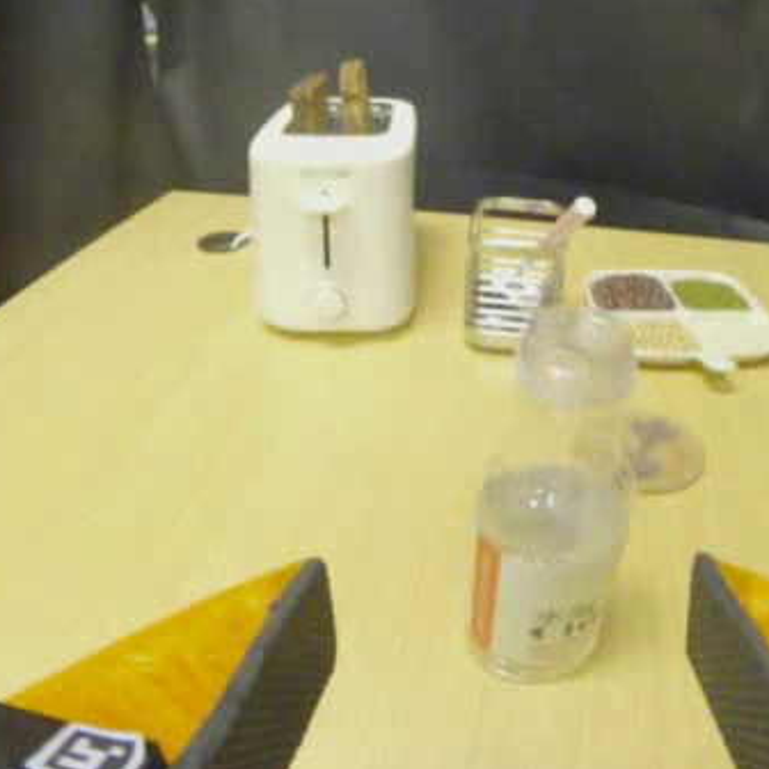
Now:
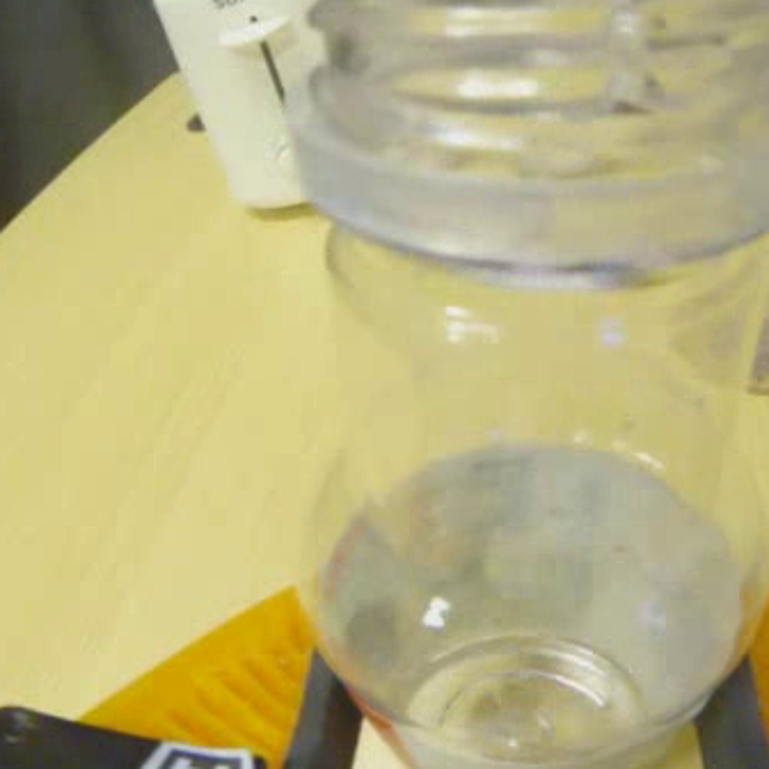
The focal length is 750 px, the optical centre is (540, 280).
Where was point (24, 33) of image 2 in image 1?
[60, 115]
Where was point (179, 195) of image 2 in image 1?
[199, 301]
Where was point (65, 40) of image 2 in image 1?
[91, 132]
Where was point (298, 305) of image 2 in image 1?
[300, 403]
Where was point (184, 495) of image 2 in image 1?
[228, 515]
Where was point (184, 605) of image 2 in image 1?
[231, 584]
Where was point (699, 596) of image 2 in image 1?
[617, 520]
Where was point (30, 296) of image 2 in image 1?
[66, 351]
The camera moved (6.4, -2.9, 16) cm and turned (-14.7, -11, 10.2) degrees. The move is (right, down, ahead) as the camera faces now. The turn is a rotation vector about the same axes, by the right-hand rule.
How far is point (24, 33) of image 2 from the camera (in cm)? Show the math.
Match in image 1: (60, 115)
Lens distortion: too large to triangulate
Depth ≈ 59.5 cm
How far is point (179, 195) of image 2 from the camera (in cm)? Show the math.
Match in image 1: (199, 301)
Lens distortion: too large to triangulate
Depth ≈ 45.7 cm
